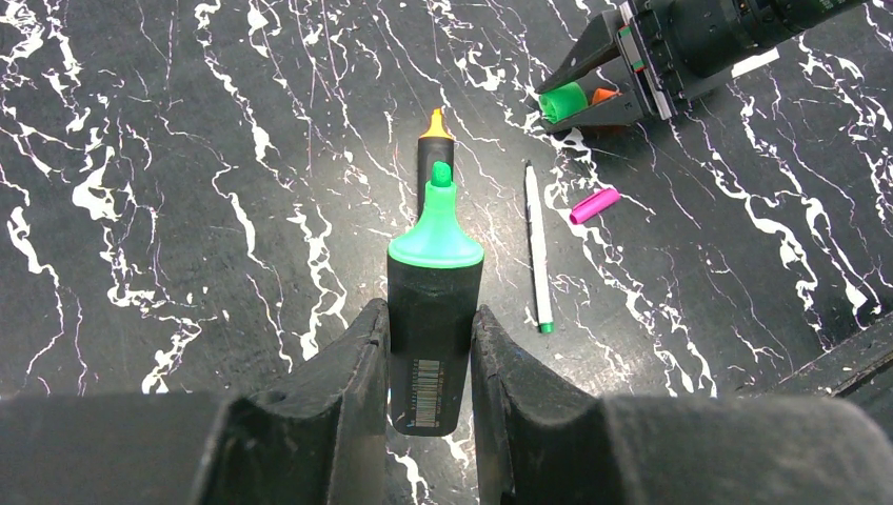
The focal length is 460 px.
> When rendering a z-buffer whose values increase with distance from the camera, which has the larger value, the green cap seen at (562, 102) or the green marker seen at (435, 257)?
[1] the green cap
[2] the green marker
1
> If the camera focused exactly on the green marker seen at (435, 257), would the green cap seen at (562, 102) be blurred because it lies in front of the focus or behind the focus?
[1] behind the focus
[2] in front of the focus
1
